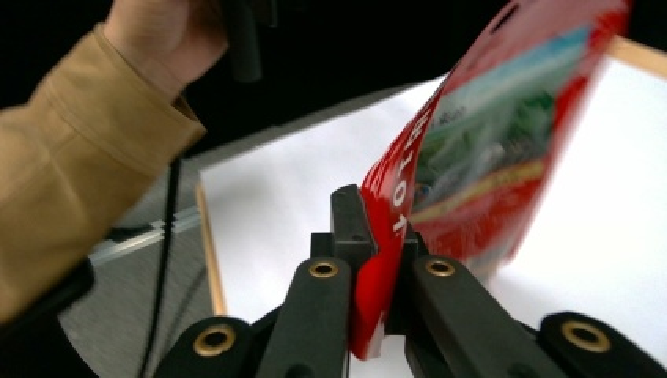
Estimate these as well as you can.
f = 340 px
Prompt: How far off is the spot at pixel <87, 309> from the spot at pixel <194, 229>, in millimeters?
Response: 404 mm

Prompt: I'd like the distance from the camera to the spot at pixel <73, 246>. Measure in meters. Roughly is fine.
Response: 0.29 m

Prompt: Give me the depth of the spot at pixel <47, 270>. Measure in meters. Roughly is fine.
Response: 0.29 m

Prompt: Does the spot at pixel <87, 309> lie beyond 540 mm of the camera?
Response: Yes

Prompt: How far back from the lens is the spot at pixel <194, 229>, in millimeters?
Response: 1230 mm

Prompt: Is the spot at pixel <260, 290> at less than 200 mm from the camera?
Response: No

